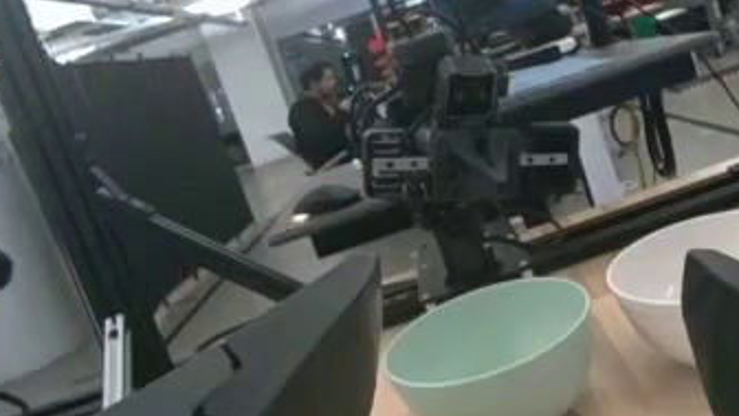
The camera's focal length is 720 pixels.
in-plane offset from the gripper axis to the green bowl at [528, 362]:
3 centimetres to the right and 21 centimetres down.
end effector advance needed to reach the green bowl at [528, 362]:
27 centimetres.
